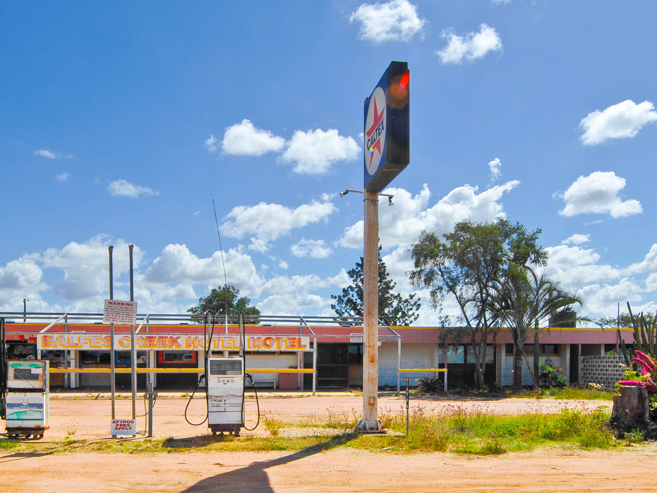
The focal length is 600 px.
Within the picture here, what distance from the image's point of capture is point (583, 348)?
111ft

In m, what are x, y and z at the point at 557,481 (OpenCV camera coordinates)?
(3.34, 3.43, 8.82)

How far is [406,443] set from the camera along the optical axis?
11.5m

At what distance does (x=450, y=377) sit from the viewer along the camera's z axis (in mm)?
30566

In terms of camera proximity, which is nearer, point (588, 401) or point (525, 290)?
point (588, 401)

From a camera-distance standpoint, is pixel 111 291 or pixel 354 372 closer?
pixel 111 291

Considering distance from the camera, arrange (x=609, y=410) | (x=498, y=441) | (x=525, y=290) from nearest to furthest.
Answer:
(x=498, y=441)
(x=609, y=410)
(x=525, y=290)

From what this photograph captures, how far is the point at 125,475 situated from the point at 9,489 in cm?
152

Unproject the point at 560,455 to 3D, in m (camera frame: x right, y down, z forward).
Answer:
(4.17, 3.75, 10.88)

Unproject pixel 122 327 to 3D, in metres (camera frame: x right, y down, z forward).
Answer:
(-8.95, 3.51, 26.08)

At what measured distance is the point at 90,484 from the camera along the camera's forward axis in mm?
8240

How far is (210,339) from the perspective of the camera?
1074 cm

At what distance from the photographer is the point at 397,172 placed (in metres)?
12.7

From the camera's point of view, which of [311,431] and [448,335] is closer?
[311,431]

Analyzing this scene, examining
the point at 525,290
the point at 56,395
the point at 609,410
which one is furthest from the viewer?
the point at 525,290

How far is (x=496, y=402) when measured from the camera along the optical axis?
74.1 feet

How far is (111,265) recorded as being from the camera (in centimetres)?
1267

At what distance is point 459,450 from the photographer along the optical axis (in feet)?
35.9

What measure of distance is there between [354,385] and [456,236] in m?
8.72

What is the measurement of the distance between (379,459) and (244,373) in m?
3.35

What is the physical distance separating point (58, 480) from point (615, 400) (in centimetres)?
1164

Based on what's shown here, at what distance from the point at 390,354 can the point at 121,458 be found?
2011 centimetres

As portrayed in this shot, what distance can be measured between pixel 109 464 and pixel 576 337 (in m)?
27.4
